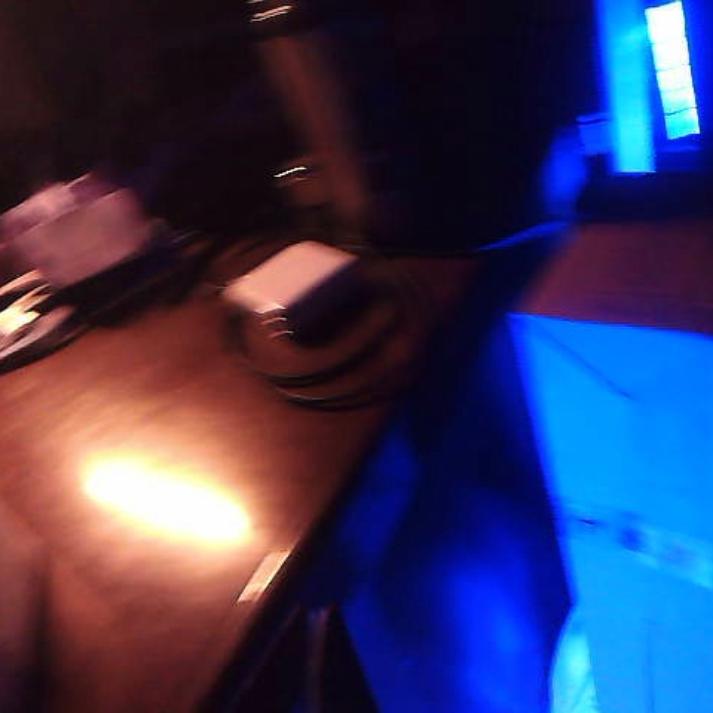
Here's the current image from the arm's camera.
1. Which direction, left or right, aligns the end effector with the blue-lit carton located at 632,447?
Right
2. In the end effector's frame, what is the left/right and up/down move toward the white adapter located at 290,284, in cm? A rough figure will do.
7 centimeters left and 14 centimeters down
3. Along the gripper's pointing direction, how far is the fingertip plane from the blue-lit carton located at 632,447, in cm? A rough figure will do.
26 centimeters
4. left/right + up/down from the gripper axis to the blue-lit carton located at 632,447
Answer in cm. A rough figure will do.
16 centimeters right and 18 centimeters down
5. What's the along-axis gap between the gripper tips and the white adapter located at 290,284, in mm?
408 millimeters
